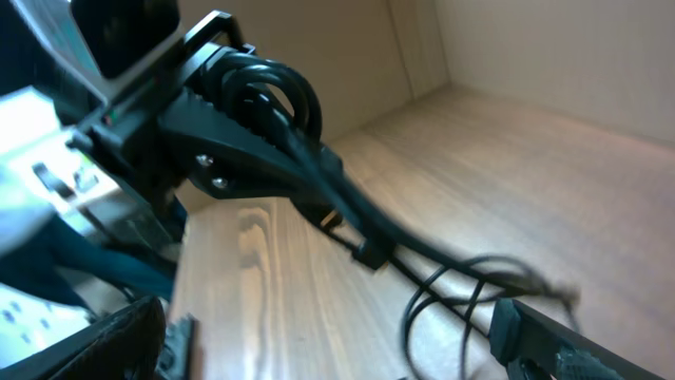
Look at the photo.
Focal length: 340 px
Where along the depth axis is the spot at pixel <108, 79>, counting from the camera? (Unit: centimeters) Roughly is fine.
Depth: 14 cm.

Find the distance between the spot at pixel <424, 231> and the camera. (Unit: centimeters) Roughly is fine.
The camera is 52 cm from the spot at pixel <424, 231>.

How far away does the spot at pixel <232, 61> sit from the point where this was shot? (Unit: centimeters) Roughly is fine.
I'd estimate 15 cm.

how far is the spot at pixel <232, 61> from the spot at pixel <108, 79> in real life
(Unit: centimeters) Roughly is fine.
Approximately 5 cm.

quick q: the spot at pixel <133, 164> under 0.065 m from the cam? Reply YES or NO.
NO.

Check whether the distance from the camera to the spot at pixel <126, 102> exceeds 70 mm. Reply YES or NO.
YES.

